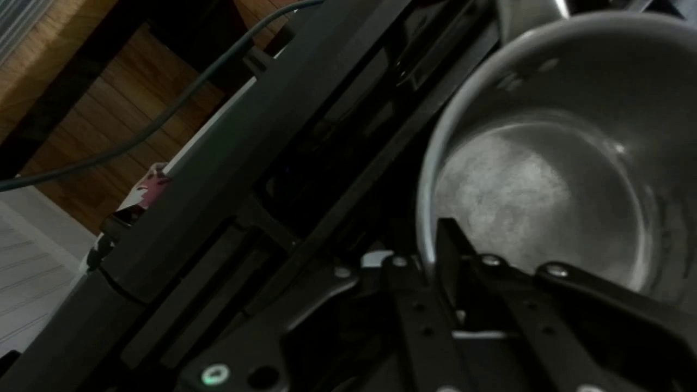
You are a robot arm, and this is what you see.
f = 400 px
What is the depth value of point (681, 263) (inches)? 7.7
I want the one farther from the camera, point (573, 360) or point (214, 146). point (214, 146)
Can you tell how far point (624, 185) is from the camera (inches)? 8.3
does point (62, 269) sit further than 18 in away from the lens Yes.
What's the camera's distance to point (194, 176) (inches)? 8.3
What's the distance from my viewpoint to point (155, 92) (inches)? 43.1
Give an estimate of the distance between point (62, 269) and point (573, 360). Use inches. 43.3
